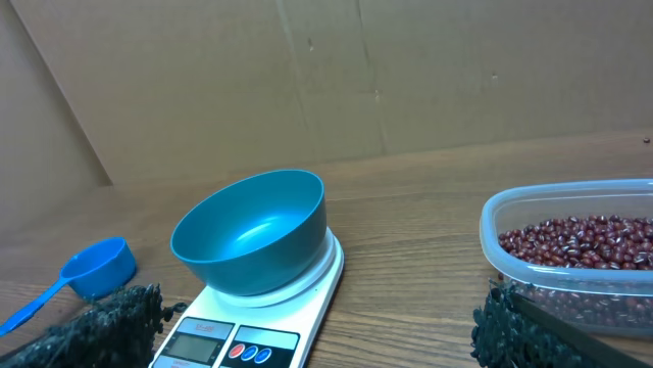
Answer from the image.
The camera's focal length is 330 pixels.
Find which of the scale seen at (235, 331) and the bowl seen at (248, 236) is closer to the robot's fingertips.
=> The nearer one: the scale.
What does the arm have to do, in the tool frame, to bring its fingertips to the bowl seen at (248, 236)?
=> Using the gripper's own axes, the move from the fingertips to the bowl seen at (248, 236) is 9.7 cm to the left, 16.5 cm down and 28.0 cm forward.
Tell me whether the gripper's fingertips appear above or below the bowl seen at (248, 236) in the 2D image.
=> The gripper's fingertips appear below the bowl seen at (248, 236) in the 2D image.
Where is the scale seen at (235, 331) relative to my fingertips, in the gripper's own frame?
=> Go 8.6 cm to the left, 18.9 cm down and 15.5 cm forward.
